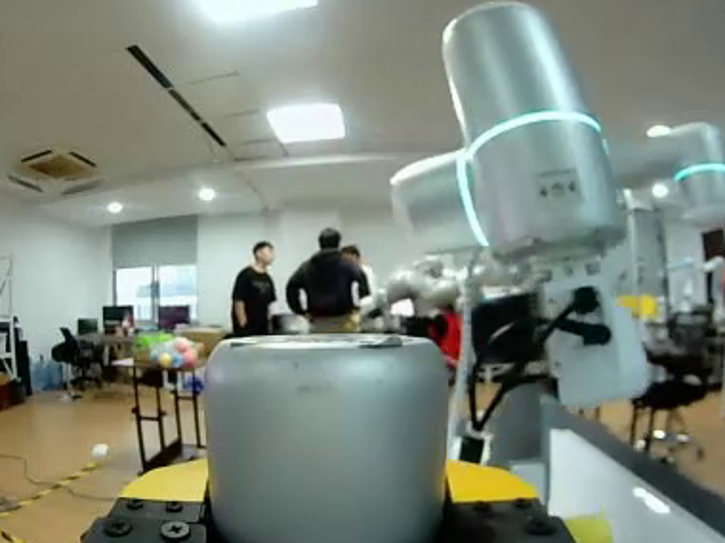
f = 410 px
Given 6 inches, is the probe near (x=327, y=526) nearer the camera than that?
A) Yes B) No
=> A
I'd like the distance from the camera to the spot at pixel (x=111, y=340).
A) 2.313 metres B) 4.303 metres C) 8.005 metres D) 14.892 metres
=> B
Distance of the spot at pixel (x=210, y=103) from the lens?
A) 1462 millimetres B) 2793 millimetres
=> B
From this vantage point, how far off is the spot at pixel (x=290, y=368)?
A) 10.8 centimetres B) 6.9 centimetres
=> B
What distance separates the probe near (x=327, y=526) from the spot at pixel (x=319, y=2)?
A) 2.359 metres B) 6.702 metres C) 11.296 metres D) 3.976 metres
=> A
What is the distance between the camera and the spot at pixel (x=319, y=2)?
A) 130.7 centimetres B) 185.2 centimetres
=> B
